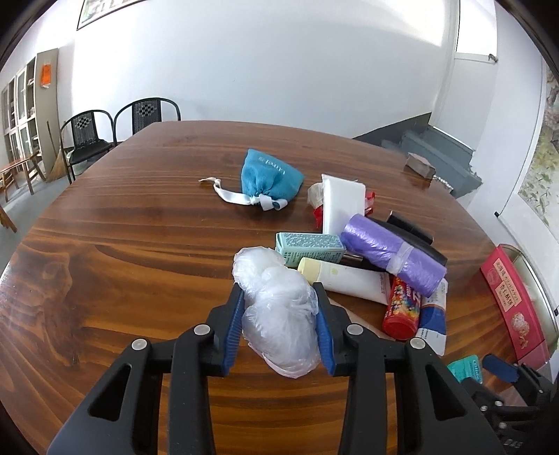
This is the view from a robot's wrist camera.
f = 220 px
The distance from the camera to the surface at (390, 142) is 1.7 metres.
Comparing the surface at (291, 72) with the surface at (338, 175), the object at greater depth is the surface at (291, 72).
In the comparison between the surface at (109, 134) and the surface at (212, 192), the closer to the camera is the surface at (212, 192).
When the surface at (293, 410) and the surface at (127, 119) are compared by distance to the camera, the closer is the surface at (293, 410).
